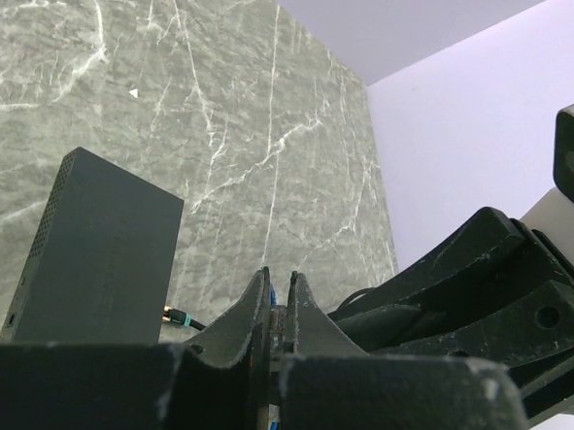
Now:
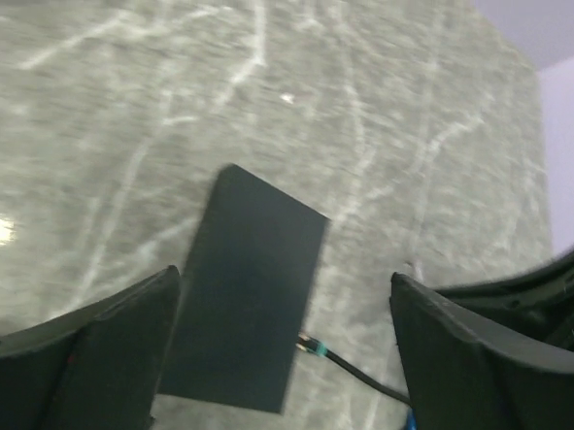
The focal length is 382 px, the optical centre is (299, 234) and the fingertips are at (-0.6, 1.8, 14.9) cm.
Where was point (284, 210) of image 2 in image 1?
[136, 191]
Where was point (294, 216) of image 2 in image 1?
[149, 197]
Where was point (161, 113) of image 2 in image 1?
out of view
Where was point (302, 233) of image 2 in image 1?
[158, 212]
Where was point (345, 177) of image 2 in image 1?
[198, 166]
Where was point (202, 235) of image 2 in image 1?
[50, 214]
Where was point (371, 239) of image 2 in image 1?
[228, 222]
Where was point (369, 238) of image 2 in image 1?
[226, 221]
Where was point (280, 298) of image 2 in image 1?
[139, 272]
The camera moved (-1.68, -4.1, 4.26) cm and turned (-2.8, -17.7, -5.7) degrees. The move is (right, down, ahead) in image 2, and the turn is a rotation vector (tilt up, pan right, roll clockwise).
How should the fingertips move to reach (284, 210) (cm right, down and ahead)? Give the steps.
Match in image 1: (136, 191)
Lens distortion: small
Without the rotation = (136, 191) rotated by (2.8, 17.7, 5.7) degrees = (268, 167)
Parallax in y = 167 − 210 = -43 px
Pixels from centre = 167 − 234 = -67 px
Depth = (focal length × move down − pixels from centre × move ahead) ÷ parallax = (382 × (-4.1) − (-67) × 4.26) ÷ (-43) = (-1566.2 − (-285.42)) ÷ (-43) = -1280.78 ÷ (-43) = 29.8 cm
Right of the camera = (x − centre x) × depth ÷ focal length = (284 − 299) × 29.8 ÷ 382 = -1.2 cm
Down from the camera = (y − centre y) × depth ÷ focal length = (210 − 234) × 29.8 ÷ 382 = -1.9 cm
Offset = (right, down, depth) − fingertips = (-1.2, -1.9, 29.8) − (-0.6, 1.8, 14.9) = (-0.6, -3.7, 14.9) cm
Between the fingers? no
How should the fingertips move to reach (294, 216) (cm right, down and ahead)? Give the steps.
Match in image 1: (149, 197)
Lens distortion: small
Without the rotation = (149, 197) rotated by (2.8, 17.7, 5.7) degrees = (278, 173)
Parallax in y = 173 − 216 = -43 px
Pixels from centre = 173 − 234 = -61 px
Depth = (focal length × move down − pixels from centre × move ahead) ÷ parallax = (382 × (-4.1) − (-61) × 4.26) ÷ (-43) = (-1566.2 − (-259.86)) ÷ (-43) = -1306.34 ÷ (-43) = 30.4 cm
Right of the camera = (x − centre x) × depth ÷ focal length = (294 − 299) × 30.4 ÷ 382 = -0.4 cm
Down from the camera = (y − centre y) × depth ÷ focal length = (216 − 234) × 30.4 ÷ 382 = -1.4 cm
Offset = (right, down, depth) − fingertips = (-0.4, -1.4, 30.4) − (-0.6, 1.8, 14.9) = (0.2, -3.2, 15.5) cm
Between the fingers? no
